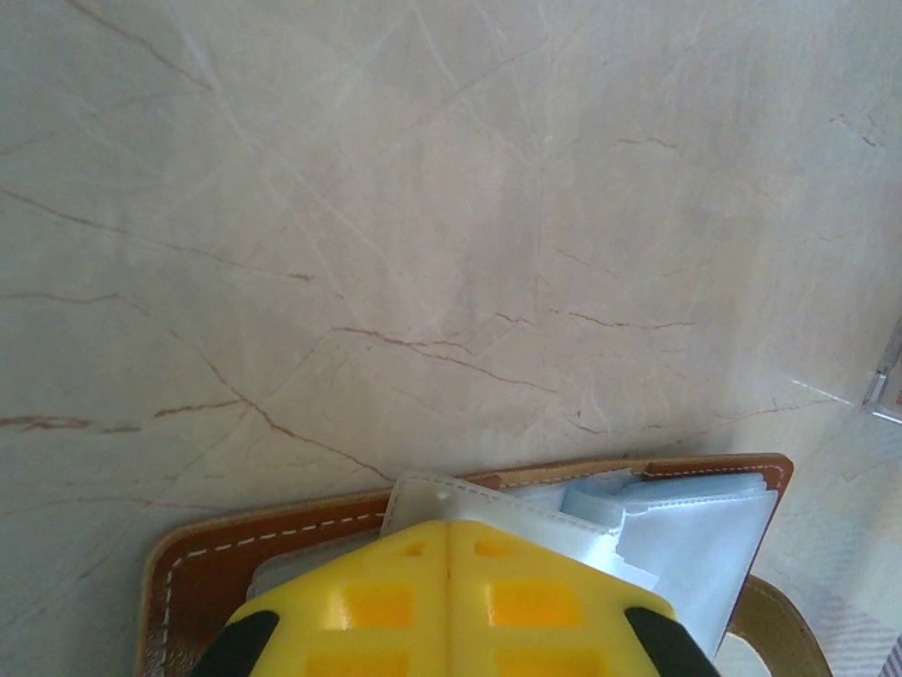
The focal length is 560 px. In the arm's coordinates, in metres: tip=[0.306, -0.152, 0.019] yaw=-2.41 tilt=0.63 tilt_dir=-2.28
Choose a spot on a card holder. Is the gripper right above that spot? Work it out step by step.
Card holder: at (199, 556)
Spot straight below the gripper: (425, 527)
Gap right in the picture ~ -0.036 m
Gap up in the picture ~ 0.015 m (measured in the arm's xy plane; from this camera angle, the point appears below the landing spot)
Picture right, in the arm's axes = (cos(yaw), sin(yaw)) = (cos(-2.41), sin(-2.41)) = (-0.744, -0.668)
Picture up, in the arm's axes = (-sin(yaw), cos(yaw)) = (0.668, -0.744)
Move = gap right * picture right + gap up * picture up = -0.036 * (-0.744, -0.668) + 0.015 * (0.668, -0.744) = (0.037, 0.013) m
Target = tip + move = (0.306, -0.152) + (0.037, 0.013) = (0.343, -0.139) m
Distance to move = sqrt(0.037**2 + 0.013**2) = 0.039 m
Lined up (within 0.02 m)? 0.039 >= 0.02, so no
